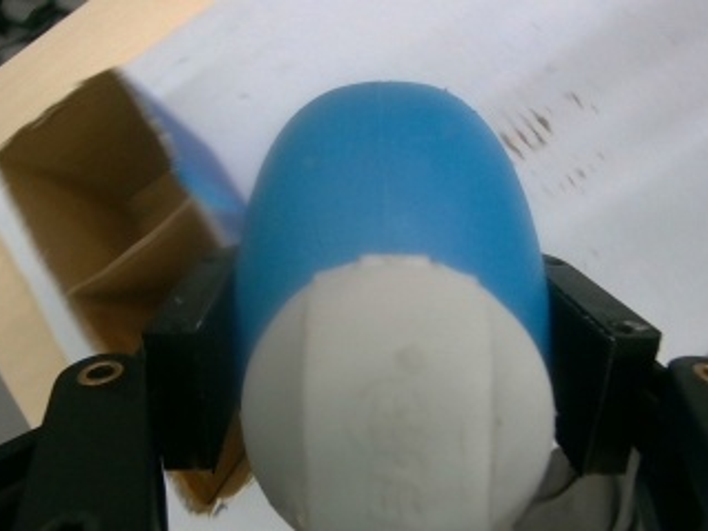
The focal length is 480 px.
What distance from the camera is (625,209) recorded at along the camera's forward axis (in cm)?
41.8

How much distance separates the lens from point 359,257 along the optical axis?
0.237 ft

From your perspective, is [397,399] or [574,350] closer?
[397,399]

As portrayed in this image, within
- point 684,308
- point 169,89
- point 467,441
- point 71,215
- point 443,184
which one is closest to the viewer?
point 467,441

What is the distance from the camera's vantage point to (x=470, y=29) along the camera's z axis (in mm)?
428

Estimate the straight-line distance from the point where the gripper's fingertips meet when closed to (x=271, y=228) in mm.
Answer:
38

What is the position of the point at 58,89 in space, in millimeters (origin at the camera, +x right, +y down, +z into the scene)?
(-297, -177, 464)

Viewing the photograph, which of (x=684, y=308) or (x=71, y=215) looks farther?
(x=684, y=308)

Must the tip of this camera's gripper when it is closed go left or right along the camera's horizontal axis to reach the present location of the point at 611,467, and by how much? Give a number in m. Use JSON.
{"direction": "right", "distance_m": 0.039}

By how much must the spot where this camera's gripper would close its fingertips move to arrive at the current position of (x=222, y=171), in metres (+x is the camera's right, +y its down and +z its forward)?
(-0.123, -0.092, 0.313)

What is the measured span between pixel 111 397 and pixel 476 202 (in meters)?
0.06

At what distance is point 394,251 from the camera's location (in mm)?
72

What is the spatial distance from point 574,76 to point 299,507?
0.46 m

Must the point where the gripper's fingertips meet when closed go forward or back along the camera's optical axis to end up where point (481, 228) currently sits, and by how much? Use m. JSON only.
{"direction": "back", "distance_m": 0.034}

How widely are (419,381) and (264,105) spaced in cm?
42.0

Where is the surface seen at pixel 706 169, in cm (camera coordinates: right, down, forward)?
(29.5, -8.1, 41.5)

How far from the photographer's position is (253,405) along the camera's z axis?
6.8cm

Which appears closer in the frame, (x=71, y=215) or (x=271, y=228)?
(x=271, y=228)

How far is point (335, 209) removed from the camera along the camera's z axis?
0.257ft

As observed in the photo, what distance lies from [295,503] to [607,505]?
0.56 m

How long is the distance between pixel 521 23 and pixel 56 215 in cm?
40.7

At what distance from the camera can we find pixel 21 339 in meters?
0.47

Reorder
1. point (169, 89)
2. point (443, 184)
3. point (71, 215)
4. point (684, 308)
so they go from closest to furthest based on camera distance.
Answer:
point (443, 184)
point (71, 215)
point (684, 308)
point (169, 89)

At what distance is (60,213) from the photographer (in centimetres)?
32.4

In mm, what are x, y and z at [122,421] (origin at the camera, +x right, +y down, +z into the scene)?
(-30, 20, 61)

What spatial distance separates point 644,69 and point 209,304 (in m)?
0.47

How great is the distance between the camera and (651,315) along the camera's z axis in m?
0.42
